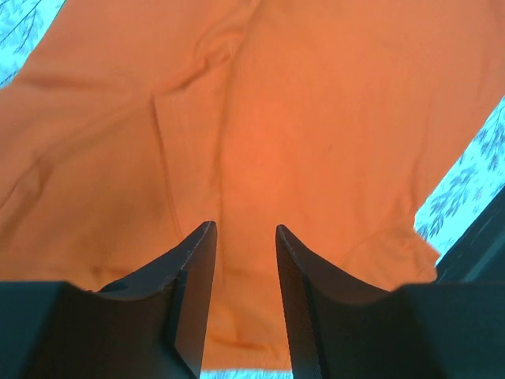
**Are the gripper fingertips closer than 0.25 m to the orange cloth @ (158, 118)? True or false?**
true

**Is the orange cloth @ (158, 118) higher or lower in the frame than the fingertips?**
higher

